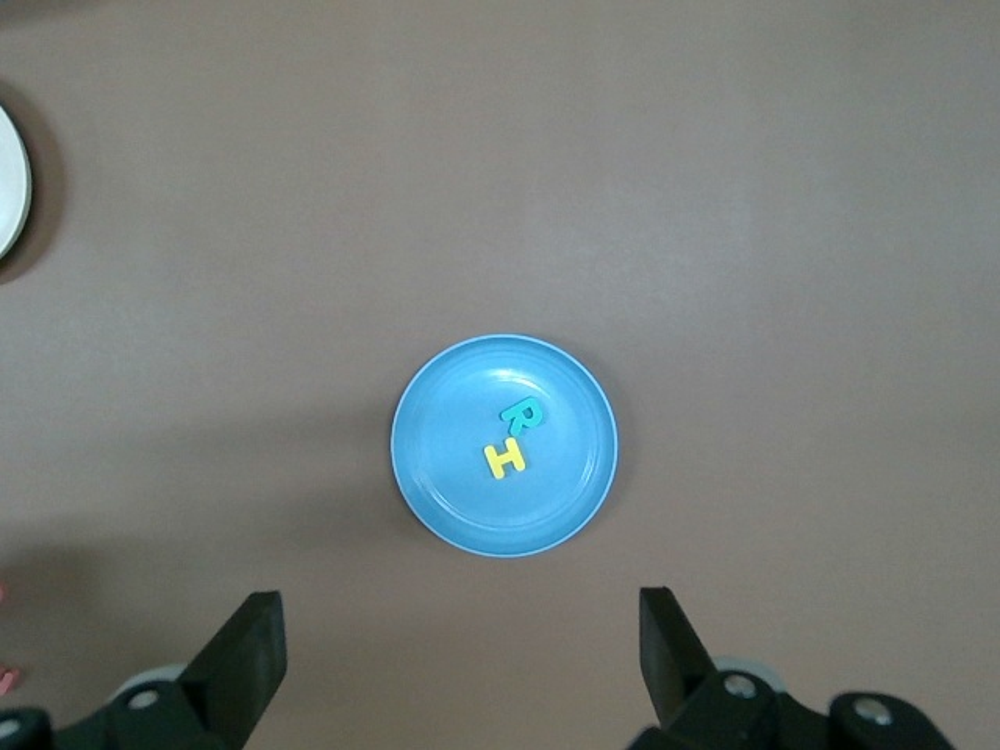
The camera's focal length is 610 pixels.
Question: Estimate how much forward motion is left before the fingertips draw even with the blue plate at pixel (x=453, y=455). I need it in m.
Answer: About 0.378 m, forward only.

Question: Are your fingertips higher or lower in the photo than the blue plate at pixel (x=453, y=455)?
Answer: The fingertips are lower in the photo.

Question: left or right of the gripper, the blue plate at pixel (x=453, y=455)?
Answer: Left, that's it.

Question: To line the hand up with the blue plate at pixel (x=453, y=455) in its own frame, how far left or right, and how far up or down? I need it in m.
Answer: Move the gripper 0.030 m to the left and 0.054 m down.

